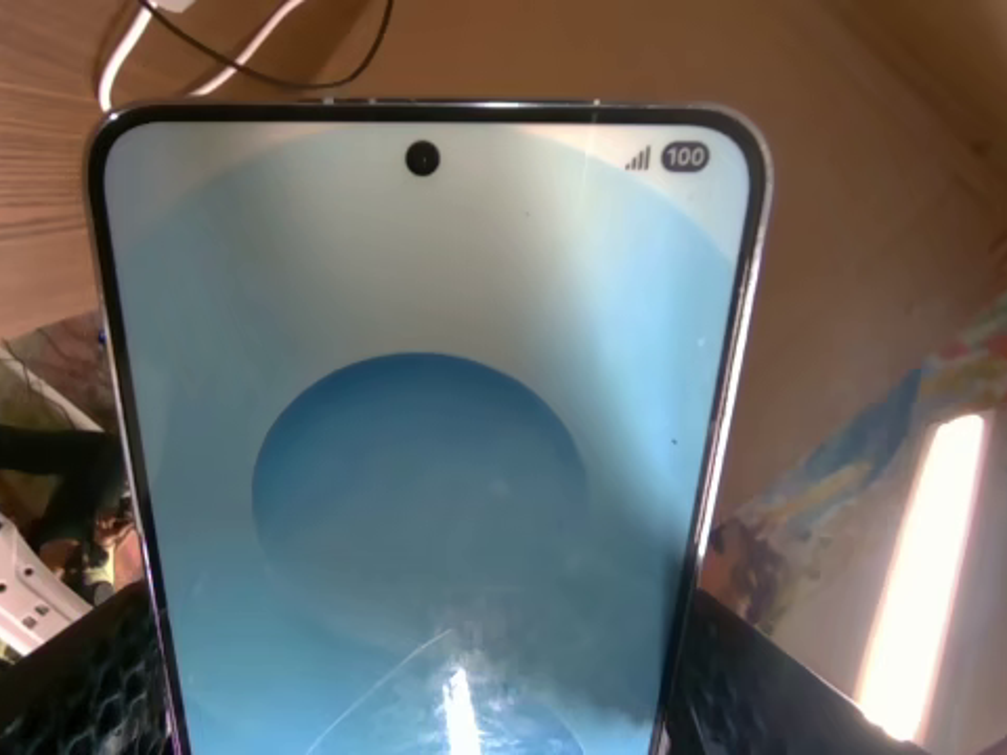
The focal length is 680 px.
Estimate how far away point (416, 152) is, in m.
0.068
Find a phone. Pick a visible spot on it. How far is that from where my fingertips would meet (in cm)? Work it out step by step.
Where the fingertips would meet: pixel (412, 620), depth ≈ 9.5 cm
Phone: pixel (429, 284), depth ≈ 7.3 cm
Forward = object depth − fingertip depth = 7.3 − 9.5 = -2.2 cm
Right of the fingertips ≈ 0.2 cm
Down from the fingertips ≈ -4.4 cm
Straight-line distance = √(forward² + right² + down²) = √((-2.2)² + 0.2² + (-4.4)²) = 4.9 cm
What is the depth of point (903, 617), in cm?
236.0
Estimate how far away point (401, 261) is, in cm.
7.2
